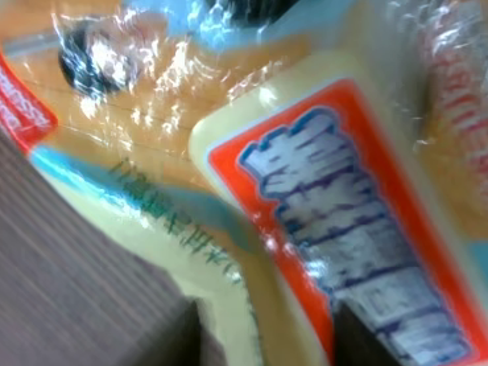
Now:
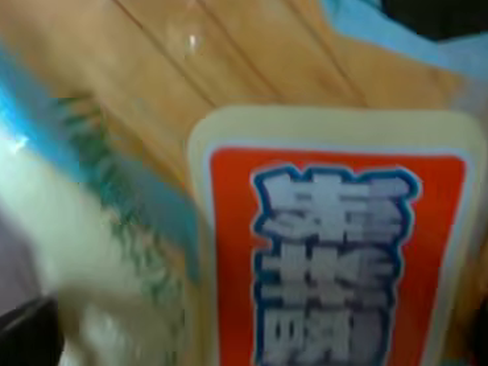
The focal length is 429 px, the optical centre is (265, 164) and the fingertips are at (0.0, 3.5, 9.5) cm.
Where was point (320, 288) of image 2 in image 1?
[330, 217]
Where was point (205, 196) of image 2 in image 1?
[220, 187]
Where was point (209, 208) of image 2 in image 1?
[228, 194]
